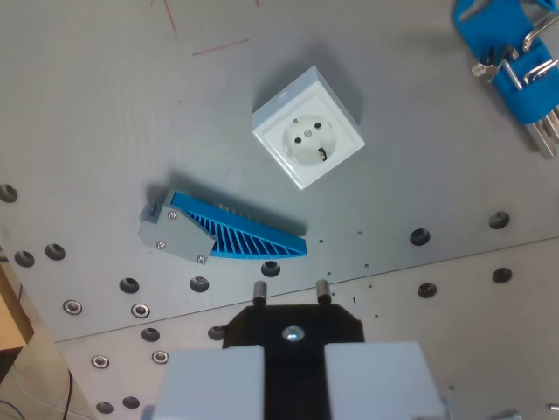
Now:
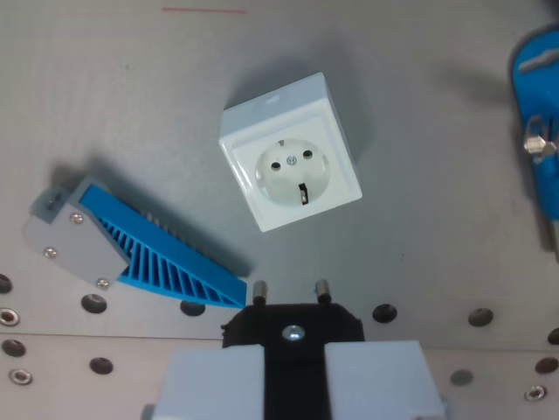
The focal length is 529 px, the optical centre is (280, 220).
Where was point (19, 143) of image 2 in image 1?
[121, 177]
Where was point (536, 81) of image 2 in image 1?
[474, 24]
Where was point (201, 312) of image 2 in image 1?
[279, 271]
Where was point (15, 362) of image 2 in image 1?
[154, 346]
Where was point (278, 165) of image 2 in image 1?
[299, 139]
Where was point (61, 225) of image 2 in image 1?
[163, 222]
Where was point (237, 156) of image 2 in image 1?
[267, 139]
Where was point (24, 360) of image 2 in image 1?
[160, 343]
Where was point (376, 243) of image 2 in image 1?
[394, 182]
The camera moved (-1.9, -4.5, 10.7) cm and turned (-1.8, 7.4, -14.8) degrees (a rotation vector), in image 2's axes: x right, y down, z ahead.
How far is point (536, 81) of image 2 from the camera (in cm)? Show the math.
In image 1: (474, 24)
Lens distortion: small
Without the rotation = (474, 24) rotated by (1.8, -7.4, 14.8) degrees = (445, 60)
Shift in x = 445 - 536 = -91 px
Pixels from centre = 445 - 280 = 165 px
Depth = (focal length * move right - pixels from centre * move ahead) / shift = (529 * (-1.9) - 165 * 10.7) / (-91) = (-1005.1 - 1765.5) / (-91) = -2770.6 / (-91) = 30.4 cm
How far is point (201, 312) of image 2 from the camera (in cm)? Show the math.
In image 1: (279, 271)
Lens distortion: small
Without the rotation = (279, 271) rotated by (1.8, -7.4, 14.8) degrees = (200, 244)
Shift in y = 244 - 312 = -68 px
Pixels from centre = 244 - 220 = 24 px
Depth = (focal length * move down - pixels from centre * move ahead) / shift = (529 * (-4.5) - 24 * 10.7) / (-68) = (-2380.5 - 256.8) / (-68) = -2637.3 / (-68) = 38.8 cm
